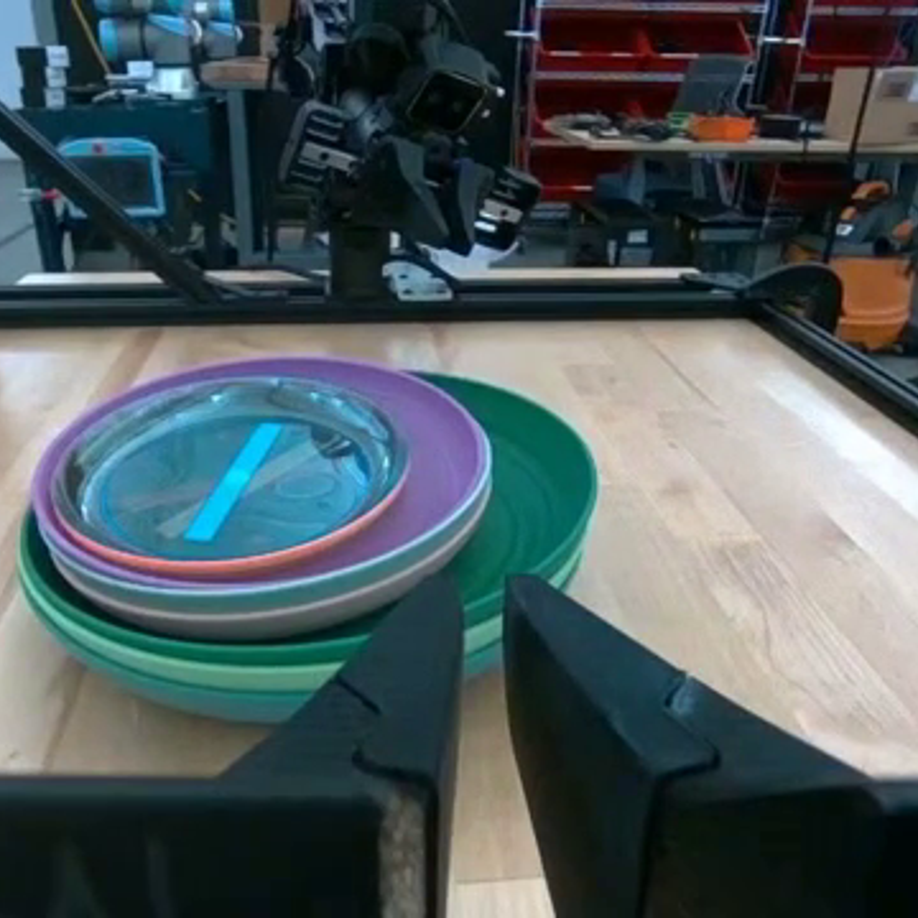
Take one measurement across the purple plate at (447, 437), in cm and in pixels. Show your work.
Actual span ≈ 15.9 cm
Edge pixels: (34, 509), (484, 434)
Apparent span = √((484 − 34)² + (509 − 434)²) = 456 px
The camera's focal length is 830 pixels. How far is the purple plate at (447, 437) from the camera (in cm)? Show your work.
Depth = focal length × actual span ÷ apparent span = 830 × 15.9 ÷ 456 = 28.9 cm
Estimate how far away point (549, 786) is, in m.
0.084
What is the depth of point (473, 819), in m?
0.240
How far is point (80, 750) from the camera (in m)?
0.258
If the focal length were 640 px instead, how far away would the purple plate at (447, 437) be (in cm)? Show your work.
Depth = focal length × actual span ÷ apparent span = 640 × 15.9 ÷ 456 = 22.3 cm
